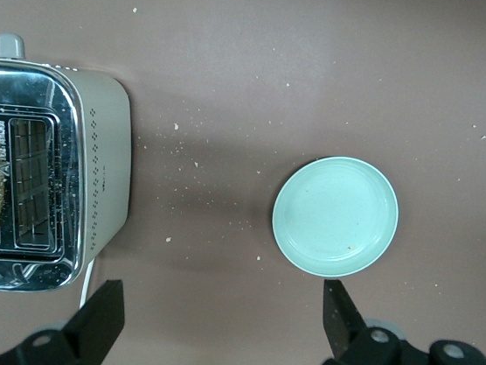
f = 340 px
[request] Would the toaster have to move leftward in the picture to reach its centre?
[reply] No.
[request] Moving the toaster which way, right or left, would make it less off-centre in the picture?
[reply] Right.
